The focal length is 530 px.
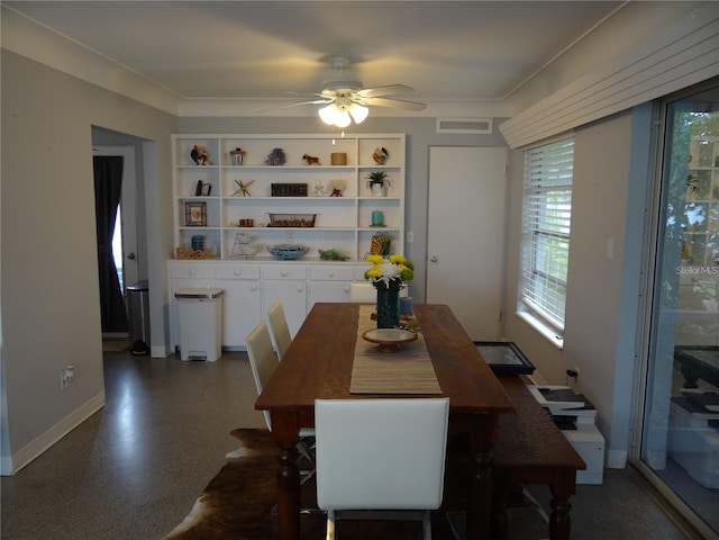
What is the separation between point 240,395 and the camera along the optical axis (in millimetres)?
4168

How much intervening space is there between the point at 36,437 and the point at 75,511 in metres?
0.78

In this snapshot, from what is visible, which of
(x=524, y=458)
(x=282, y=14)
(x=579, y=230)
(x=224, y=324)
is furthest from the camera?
(x=224, y=324)

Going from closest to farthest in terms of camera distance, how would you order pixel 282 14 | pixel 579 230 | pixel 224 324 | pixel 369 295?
pixel 282 14, pixel 579 230, pixel 369 295, pixel 224 324

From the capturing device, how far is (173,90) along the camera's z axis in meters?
4.76

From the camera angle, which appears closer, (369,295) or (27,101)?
(27,101)

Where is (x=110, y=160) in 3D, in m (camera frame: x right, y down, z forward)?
(-2.57, -1.13, 5.48)

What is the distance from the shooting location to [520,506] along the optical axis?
106 inches

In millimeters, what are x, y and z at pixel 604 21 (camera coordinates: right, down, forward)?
(1333, -1346, 2877)

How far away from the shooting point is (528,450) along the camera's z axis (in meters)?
2.26

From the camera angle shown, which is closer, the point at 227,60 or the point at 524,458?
the point at 524,458

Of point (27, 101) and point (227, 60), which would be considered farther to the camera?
point (227, 60)

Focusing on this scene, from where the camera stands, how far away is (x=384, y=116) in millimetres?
5234

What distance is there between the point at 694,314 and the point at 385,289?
1476mm

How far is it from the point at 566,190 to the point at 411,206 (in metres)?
1.75

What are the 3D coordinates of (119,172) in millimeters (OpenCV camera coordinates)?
(-2489, -1009, 5496)

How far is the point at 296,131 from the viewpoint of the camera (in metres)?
5.30

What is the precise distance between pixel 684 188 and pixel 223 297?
13.0 ft

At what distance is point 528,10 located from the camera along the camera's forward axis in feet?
8.92

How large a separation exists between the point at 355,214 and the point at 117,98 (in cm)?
234

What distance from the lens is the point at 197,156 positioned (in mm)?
5246

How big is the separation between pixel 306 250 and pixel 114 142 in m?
2.26

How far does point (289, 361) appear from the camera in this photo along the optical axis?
248cm
